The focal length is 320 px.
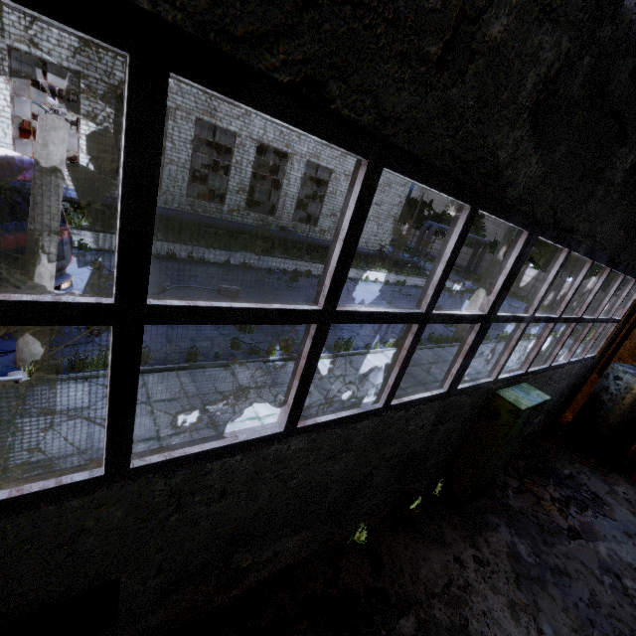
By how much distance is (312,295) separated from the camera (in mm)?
16156

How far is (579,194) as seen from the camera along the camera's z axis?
3.80 meters

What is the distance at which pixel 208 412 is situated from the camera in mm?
6672

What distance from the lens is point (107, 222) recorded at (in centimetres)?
1650

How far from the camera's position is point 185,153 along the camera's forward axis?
2164 cm

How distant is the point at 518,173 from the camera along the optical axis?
2.91 meters

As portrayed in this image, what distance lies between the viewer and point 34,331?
6.09 metres

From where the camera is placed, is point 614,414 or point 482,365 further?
point 482,365

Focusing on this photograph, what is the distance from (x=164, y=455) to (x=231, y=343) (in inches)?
277

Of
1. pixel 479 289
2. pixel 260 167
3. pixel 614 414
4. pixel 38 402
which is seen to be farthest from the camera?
pixel 260 167

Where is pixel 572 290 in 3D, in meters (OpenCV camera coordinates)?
(4.42, -0.47, 5.52)

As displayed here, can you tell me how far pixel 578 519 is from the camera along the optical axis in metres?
6.80

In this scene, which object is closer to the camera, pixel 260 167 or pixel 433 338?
pixel 433 338

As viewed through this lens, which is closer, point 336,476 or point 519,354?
point 336,476

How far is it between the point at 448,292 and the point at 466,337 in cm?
2641

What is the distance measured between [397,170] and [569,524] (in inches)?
326

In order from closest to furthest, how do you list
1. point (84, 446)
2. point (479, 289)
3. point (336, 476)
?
point (336, 476)
point (84, 446)
point (479, 289)

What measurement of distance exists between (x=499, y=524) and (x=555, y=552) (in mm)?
996

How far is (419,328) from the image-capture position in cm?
329

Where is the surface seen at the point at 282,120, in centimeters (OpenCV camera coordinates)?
(-18, -101, 163)

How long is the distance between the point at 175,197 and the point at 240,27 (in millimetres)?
24434

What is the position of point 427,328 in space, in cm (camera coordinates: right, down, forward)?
(577, 55, 1672)

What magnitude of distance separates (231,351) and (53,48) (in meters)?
19.9
